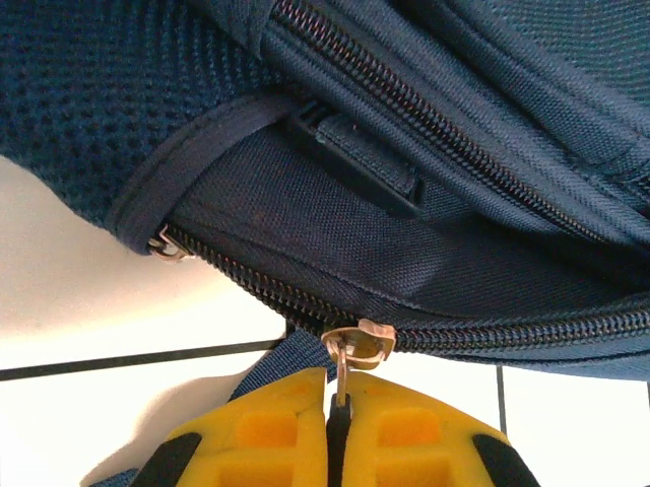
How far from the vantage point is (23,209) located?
0.440ft

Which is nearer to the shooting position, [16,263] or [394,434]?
[394,434]

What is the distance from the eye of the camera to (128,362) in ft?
0.46

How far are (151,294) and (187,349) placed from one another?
0.02 meters

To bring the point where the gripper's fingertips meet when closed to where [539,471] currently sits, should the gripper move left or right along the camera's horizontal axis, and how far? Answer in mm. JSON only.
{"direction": "right", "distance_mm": 103}

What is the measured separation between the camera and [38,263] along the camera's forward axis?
0.441 ft

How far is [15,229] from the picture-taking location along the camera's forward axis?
13.3 centimetres

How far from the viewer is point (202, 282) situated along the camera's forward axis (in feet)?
0.49

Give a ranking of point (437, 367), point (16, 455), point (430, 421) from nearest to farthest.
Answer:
1. point (430, 421)
2. point (16, 455)
3. point (437, 367)

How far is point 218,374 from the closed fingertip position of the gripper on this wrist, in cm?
7.1

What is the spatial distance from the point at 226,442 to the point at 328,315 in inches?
1.13

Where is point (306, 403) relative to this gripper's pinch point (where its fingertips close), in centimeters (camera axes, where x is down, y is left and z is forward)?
(-0.5, 0.5, -2.0)

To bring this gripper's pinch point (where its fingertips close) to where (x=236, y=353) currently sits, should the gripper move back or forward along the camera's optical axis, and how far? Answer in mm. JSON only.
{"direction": "forward", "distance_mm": 59}

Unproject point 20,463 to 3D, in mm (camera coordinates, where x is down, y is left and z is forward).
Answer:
(71, 98, 130)

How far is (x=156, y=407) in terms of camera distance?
143 mm

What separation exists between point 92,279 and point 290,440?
0.339 feet

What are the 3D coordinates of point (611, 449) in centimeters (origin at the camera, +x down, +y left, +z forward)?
(10.5, -14.9, 20.5)

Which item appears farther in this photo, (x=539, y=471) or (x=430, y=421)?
(x=539, y=471)

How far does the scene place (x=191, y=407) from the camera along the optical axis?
147 mm

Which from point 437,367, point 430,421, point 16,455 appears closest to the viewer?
point 430,421

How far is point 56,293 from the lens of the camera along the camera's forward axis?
0.14 m

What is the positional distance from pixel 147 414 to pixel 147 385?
1.0 cm

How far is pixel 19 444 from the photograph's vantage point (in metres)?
0.13

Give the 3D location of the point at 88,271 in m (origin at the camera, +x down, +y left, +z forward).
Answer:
(0.009, 0.082, 0.139)

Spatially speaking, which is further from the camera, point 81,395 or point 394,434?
point 81,395

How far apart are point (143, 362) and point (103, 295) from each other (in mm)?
28
